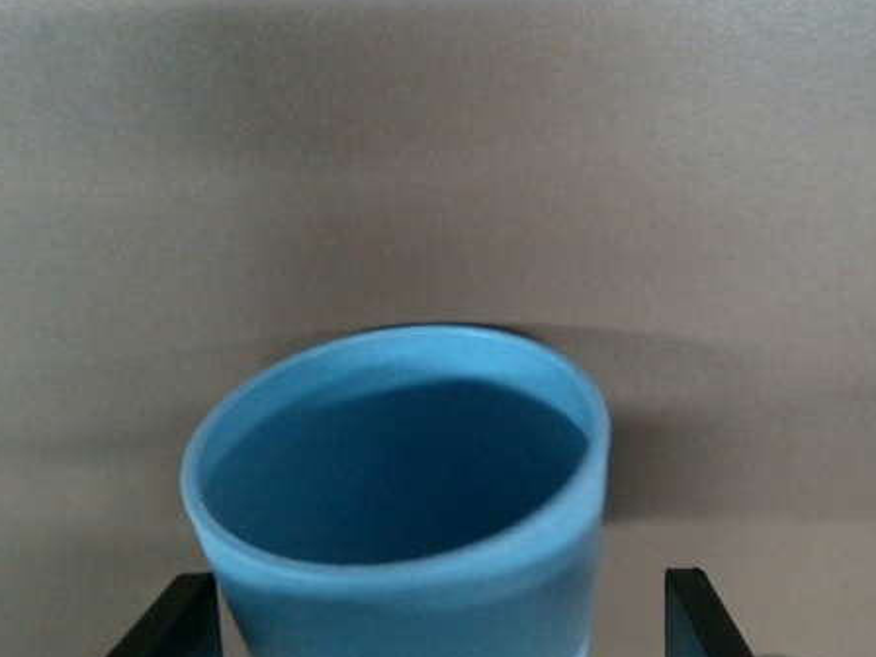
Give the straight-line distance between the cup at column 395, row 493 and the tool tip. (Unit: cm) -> Approx. 3.0 centimeters.
